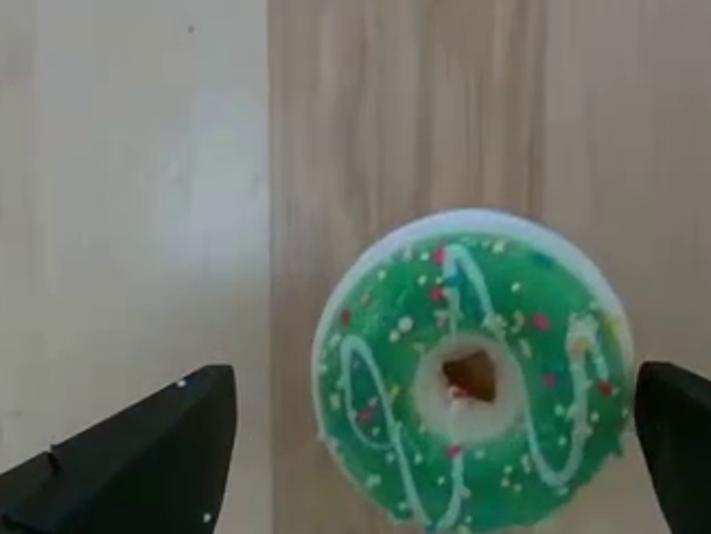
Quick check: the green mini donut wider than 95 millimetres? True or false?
False
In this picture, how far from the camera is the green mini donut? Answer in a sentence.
That's 104 millimetres.
